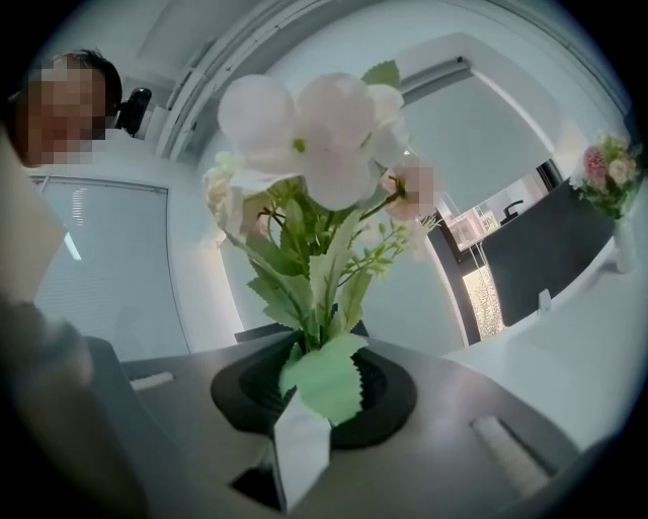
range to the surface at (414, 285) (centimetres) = 48.2
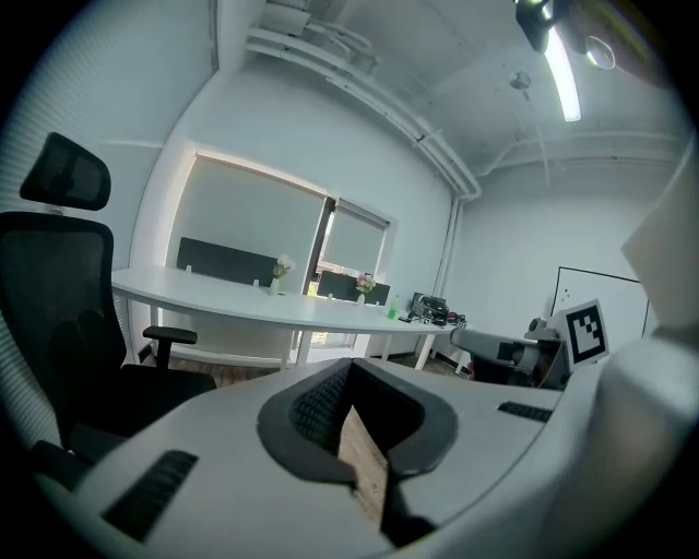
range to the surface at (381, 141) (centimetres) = 150.5
